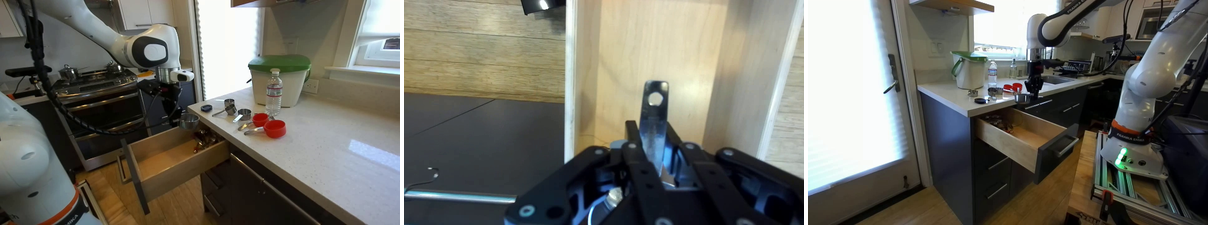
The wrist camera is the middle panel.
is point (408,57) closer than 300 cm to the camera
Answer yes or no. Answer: Yes
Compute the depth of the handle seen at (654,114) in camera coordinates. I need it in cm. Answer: 14.3
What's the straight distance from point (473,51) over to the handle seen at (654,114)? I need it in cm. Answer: 124.1
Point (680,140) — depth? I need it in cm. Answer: 13.8
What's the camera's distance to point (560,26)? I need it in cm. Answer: 109.0
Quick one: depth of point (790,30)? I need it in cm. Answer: 26.4
